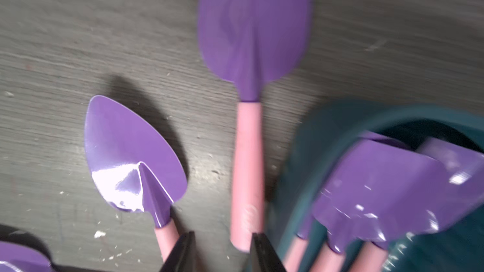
[request] Suppose the purple-bladed small shovel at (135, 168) was the goal and the gripper had been traveling to the right as the camera sees it. Has it stopped short or overshot?
[reply] Overshot.
[request] If this photo were rotated 180 degrees, would the purple-bladed small shovel end up right of centre?
[reply] Yes.
